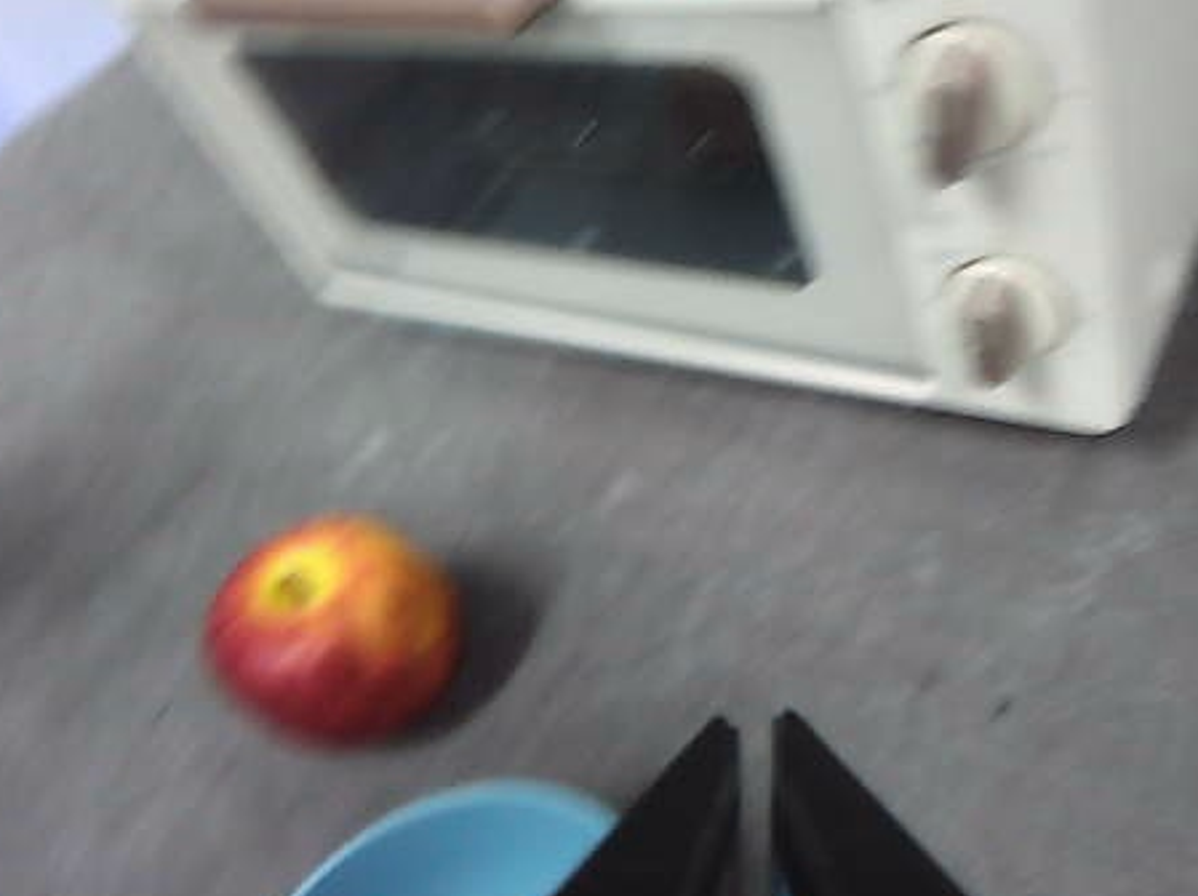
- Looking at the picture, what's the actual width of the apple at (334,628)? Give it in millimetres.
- 76 mm
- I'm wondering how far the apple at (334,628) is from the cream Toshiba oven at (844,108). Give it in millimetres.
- 214 mm
